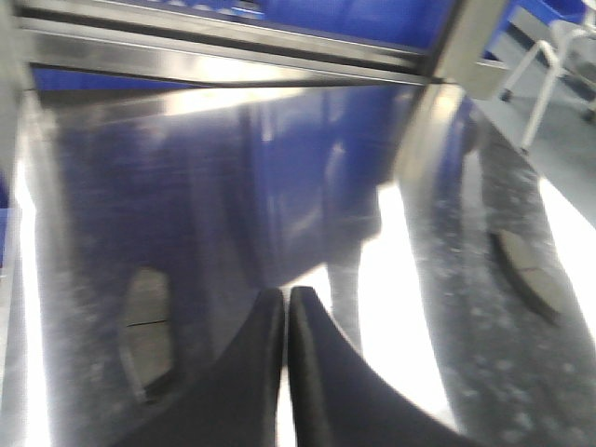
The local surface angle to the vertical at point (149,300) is 86 deg.
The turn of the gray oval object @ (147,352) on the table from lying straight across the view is 76 deg.
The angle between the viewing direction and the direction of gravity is 44 deg.
